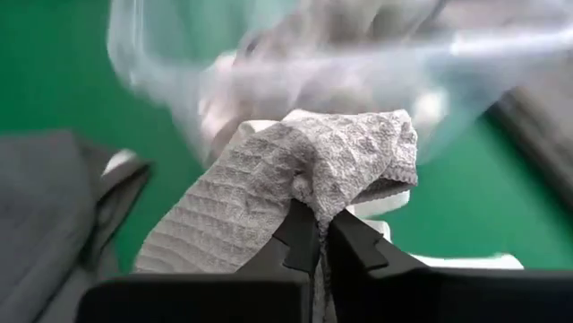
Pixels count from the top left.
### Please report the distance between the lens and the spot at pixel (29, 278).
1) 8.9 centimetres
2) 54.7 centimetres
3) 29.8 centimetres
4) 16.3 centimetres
4

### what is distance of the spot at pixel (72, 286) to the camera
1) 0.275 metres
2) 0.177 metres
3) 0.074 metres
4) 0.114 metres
2

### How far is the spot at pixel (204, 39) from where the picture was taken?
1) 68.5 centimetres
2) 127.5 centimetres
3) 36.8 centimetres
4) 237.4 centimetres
3

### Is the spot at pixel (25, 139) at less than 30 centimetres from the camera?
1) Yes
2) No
1

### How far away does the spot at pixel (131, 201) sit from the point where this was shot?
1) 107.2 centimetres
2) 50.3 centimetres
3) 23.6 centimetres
3

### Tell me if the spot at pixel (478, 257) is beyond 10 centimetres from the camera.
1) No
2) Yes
2

